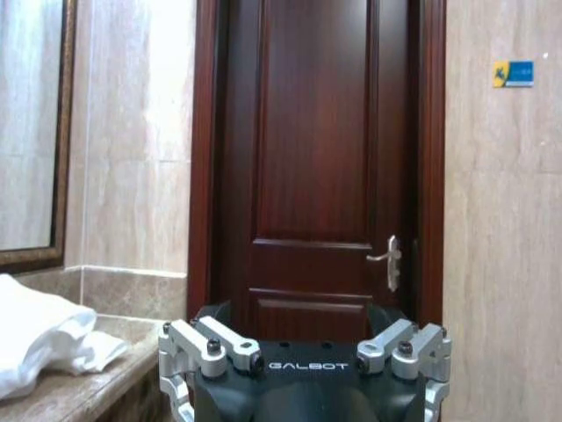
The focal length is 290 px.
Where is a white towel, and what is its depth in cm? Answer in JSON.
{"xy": [46, 330], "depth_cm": 52.3}
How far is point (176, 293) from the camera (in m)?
0.907
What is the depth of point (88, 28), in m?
0.963
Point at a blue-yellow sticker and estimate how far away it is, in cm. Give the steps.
Location: (510, 74)
Edge pixels: (494, 74), (533, 73)
Size in pixels = sqrt((533 - 494)^2 + (74 - 73)^2) = 39 px
Real size ≈ 11.3 cm
Depth = focal length * real size / size in pixels = 290 * 11.3 / 39 = 84.0 cm
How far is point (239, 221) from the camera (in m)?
1.009
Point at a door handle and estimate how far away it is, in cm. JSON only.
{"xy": [392, 257], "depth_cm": 95.6}
